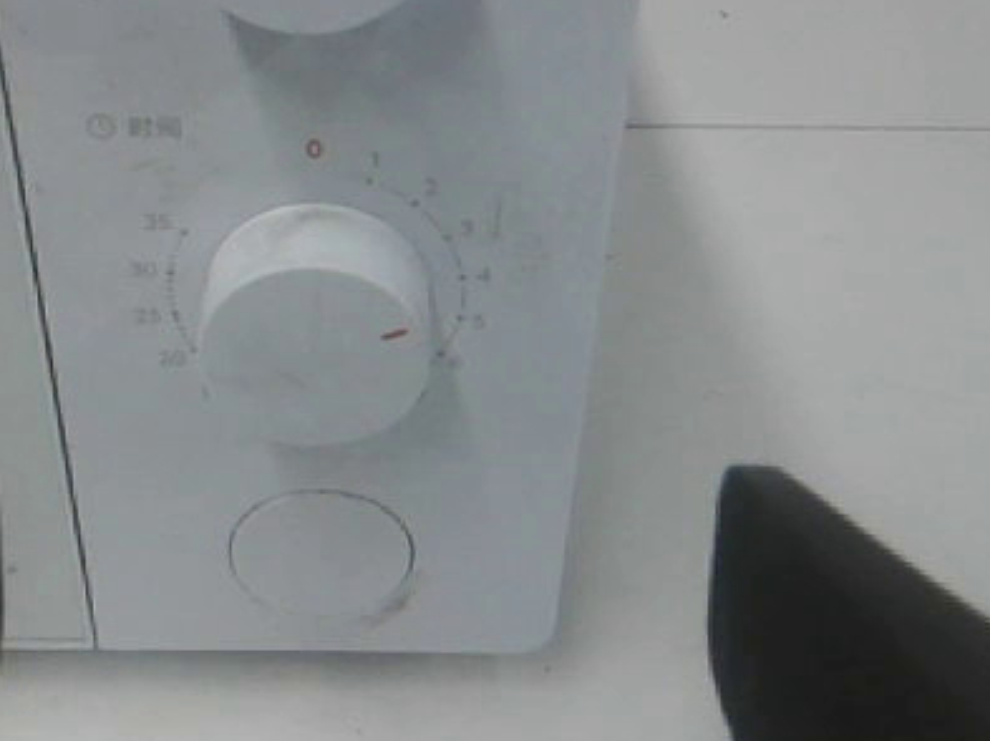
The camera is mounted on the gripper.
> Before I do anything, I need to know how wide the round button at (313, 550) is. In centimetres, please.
about 3.6 centimetres
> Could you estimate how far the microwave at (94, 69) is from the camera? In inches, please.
about 7.7 inches
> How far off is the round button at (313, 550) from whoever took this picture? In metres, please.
about 0.251 metres
